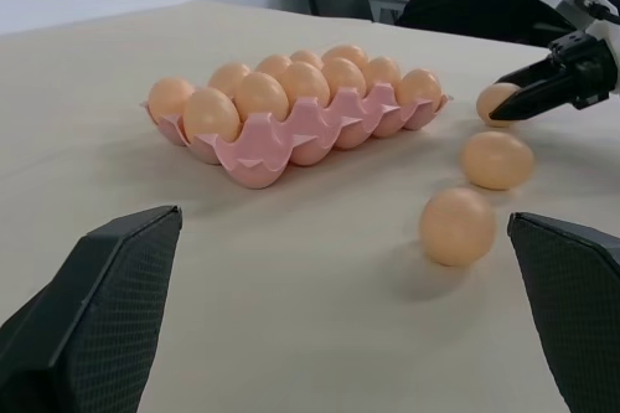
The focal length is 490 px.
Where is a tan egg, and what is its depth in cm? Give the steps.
Position in the image: (458, 220)
Edges: (457, 189), (457, 266)
Span in the image = 266 - 189 = 77 px
Physical span ≈ 3.8 cm
Depth = focal length * physical span / span in the image = 490 * 3.8 / 77 = 24.2 cm
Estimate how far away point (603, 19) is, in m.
0.35
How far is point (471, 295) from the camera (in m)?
0.23
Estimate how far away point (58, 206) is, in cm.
27.8
